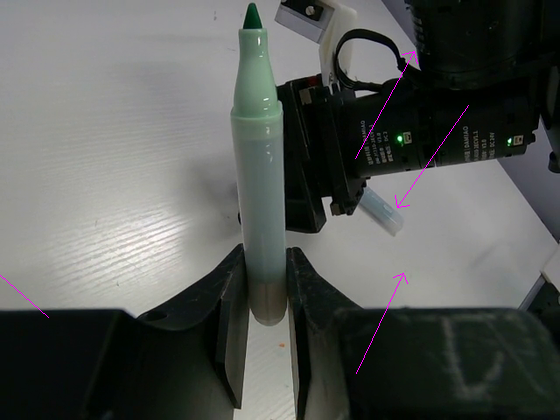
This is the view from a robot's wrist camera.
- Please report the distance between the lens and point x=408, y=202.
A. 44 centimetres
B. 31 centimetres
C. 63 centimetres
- A
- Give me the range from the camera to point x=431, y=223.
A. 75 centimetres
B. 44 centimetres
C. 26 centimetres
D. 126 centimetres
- B
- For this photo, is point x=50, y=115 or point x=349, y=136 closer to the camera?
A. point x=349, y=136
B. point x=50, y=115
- A
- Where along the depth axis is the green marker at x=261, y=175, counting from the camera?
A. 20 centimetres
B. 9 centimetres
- B
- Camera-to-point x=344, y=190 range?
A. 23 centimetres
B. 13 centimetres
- A
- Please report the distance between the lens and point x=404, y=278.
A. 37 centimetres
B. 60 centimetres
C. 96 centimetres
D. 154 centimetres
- A
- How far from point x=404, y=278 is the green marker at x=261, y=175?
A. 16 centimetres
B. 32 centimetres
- B
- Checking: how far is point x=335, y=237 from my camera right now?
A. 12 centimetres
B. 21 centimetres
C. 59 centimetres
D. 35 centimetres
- D
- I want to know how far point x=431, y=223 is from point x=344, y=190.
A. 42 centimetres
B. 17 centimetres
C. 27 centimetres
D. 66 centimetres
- C
